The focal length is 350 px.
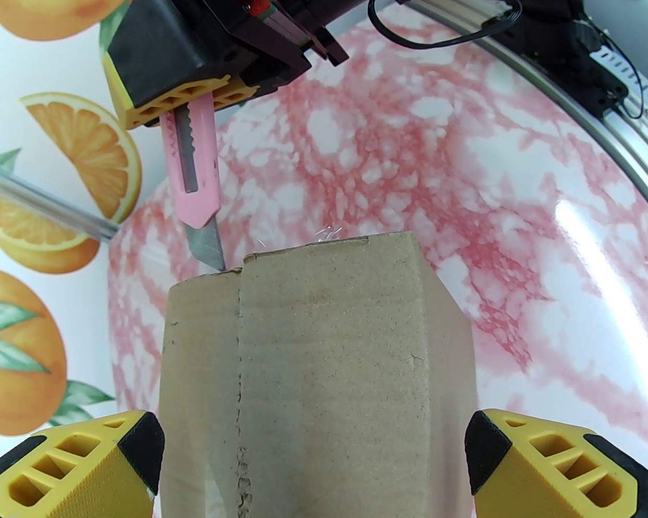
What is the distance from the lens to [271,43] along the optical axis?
103 millimetres

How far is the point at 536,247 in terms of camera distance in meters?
0.239

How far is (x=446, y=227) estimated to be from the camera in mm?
285

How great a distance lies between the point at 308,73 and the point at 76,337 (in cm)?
56.6

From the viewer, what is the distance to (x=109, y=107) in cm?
45.7

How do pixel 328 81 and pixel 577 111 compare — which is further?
pixel 328 81

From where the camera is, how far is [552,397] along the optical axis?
196mm

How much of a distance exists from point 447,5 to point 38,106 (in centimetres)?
66.0

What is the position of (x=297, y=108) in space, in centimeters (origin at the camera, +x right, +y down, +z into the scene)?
(-3.5, -20.1, 44.0)

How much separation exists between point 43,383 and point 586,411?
25.44 inches

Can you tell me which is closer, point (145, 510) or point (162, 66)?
point (145, 510)

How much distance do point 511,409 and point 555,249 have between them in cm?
12.7

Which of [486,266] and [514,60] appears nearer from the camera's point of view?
[486,266]

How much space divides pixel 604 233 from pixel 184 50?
0.982 ft

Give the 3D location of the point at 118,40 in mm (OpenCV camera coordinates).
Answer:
(-83, -90, 101)

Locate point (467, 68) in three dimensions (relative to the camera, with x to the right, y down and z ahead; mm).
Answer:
(163, -215, 326)

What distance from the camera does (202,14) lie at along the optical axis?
0.096m

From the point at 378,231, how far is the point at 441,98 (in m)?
0.165

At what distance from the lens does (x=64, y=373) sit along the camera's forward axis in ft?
1.348

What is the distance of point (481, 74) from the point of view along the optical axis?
31.4 cm

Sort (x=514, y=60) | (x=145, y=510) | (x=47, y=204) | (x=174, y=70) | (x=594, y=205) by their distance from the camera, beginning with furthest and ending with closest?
1. (x=47, y=204)
2. (x=514, y=60)
3. (x=594, y=205)
4. (x=174, y=70)
5. (x=145, y=510)

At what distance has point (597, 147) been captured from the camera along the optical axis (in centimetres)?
22.7

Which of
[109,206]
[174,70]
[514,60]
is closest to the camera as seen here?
[174,70]
